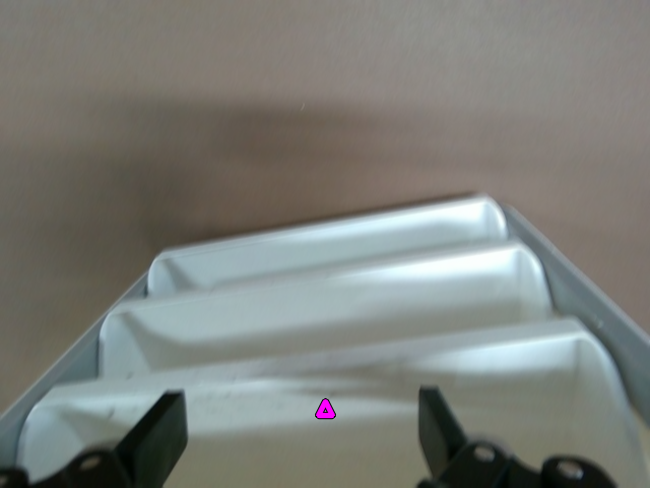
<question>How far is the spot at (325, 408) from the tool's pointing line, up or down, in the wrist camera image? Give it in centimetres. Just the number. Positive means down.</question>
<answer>+0.8</answer>
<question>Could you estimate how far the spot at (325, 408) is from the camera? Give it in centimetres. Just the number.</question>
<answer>17.1</answer>
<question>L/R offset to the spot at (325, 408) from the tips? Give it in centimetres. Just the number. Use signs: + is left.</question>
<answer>-0.9</answer>
